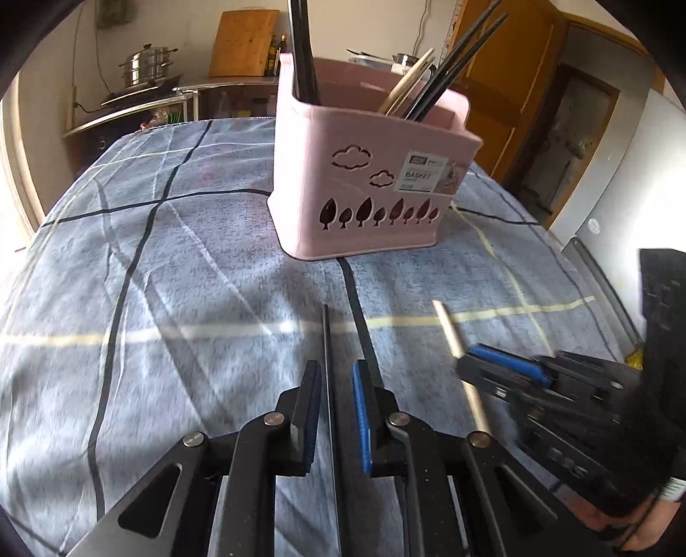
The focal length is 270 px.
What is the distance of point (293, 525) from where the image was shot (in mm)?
78

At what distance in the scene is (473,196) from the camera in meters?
0.35

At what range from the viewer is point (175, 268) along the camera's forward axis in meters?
0.16

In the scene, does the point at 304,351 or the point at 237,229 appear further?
the point at 237,229

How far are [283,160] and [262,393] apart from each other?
0.15 metres

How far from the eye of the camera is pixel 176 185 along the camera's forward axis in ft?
0.75

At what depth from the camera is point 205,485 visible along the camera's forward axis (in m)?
0.05

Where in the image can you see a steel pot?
(147, 63)

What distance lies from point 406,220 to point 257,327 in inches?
5.64

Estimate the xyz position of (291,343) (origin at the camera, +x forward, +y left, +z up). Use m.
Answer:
(0.143, 0.029, -0.036)

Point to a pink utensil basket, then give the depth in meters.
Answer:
[368,179], 0.165 meters

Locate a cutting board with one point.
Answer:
(243,42)

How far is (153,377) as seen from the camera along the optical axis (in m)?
0.11

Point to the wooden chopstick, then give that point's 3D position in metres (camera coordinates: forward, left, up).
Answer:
(448, 330), at (0.174, -0.074, -0.035)

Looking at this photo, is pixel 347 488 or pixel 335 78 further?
pixel 335 78

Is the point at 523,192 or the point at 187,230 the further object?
the point at 523,192

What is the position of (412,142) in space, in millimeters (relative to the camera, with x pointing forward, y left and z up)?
(150, -44, 88)

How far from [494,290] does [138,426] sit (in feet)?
0.93

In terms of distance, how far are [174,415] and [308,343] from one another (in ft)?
0.28

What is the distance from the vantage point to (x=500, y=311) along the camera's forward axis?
0.20 m

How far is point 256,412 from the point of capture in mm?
114

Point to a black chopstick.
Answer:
(327, 342)
